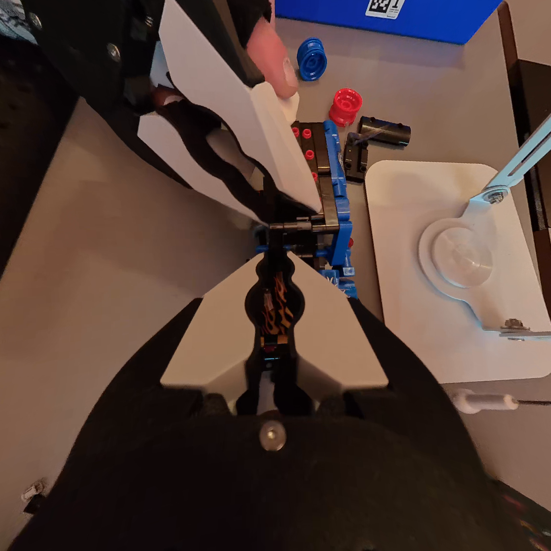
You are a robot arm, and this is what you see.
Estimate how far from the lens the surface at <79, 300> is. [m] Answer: 0.195 m
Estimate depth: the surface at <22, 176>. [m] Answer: 0.203 m
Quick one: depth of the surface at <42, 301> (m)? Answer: 0.192 m
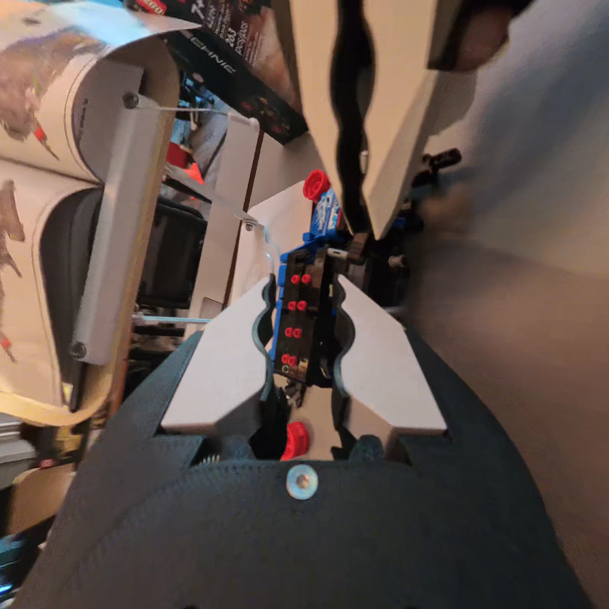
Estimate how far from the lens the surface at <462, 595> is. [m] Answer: 0.037 m
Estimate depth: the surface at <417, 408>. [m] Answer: 0.067 m
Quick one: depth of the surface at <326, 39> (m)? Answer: 0.100 m
